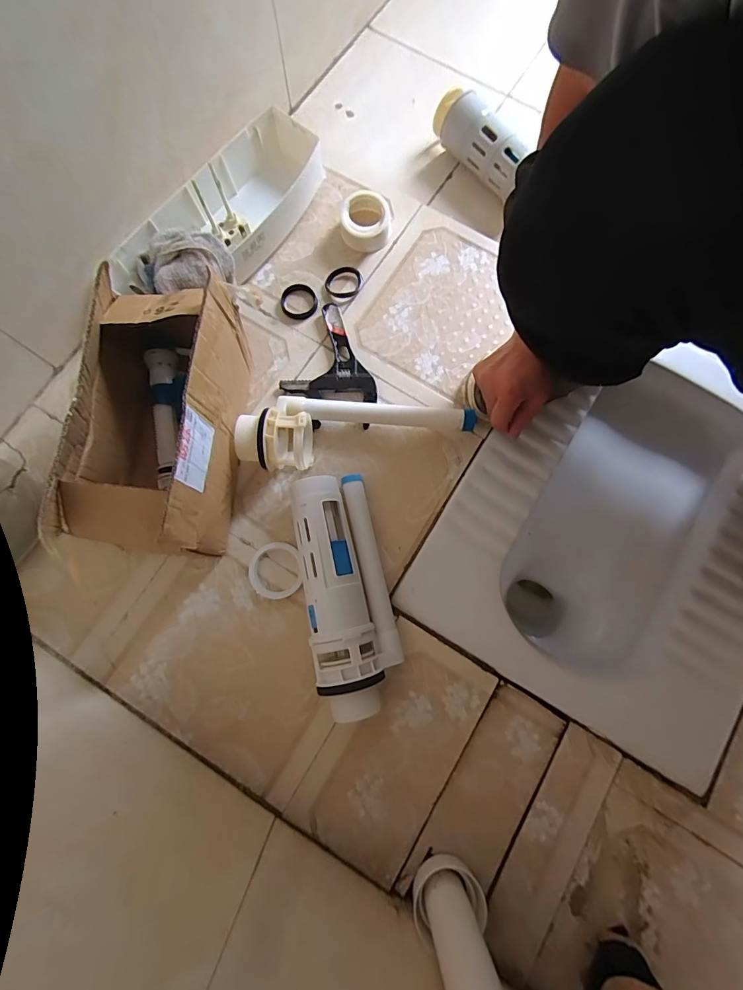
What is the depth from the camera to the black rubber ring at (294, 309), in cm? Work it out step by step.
Opposite edges: (279, 302), (318, 302)
Real span across the view ≈ 5.9 cm
Span in the image = 318 - 279 = 39 px
Focal length ≈ 410 px
Depth = focal length × real span / span in the image = 410 × 5.9 / 39 = 62.0 cm
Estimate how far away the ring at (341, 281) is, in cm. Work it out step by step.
Opposite edges: (324, 283), (362, 283)
Real span across the view ≈ 5.9 cm
Span in the image = 362 - 324 = 38 px
Depth = focal length × real span / span in the image = 410 × 5.9 / 38 = 63.7 cm
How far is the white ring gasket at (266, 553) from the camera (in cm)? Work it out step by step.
Opposite edges: (275, 542), (275, 601)
Real span across the view ≈ 7.7 cm
Span in the image = 601 - 542 = 59 px
Depth = focal length × real span / span in the image = 410 × 7.7 / 59 = 53.5 cm
